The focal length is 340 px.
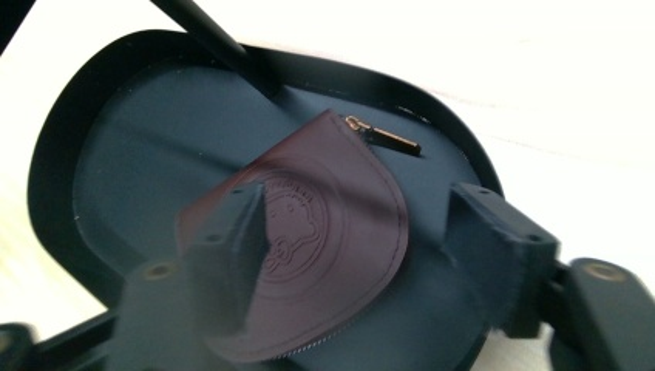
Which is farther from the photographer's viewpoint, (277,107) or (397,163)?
(277,107)

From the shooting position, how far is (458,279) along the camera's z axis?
0.138 meters

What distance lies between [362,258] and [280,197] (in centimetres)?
4.5

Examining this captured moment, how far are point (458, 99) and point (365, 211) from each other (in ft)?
0.245

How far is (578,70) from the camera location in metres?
0.143

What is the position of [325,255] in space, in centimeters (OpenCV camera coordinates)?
(-0.1, 2.8, 13.4)

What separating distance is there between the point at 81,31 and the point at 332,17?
0.254m

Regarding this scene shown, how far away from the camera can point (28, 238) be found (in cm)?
25.2

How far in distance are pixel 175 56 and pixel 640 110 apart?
26.2 cm

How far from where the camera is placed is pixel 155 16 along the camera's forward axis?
0.268m

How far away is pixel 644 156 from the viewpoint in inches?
5.01

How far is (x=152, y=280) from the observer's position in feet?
0.209

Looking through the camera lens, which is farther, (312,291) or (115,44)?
(115,44)

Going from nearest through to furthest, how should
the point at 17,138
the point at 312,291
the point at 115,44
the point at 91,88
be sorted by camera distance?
the point at 312,291
the point at 115,44
the point at 91,88
the point at 17,138

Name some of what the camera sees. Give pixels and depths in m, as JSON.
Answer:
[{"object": "dark maroon leather coin pouch", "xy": [309, 224], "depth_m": 0.139}]

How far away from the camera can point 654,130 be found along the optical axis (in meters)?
0.128

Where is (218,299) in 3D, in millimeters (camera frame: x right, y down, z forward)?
(-23, 24, 71)

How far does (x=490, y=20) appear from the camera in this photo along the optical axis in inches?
6.43
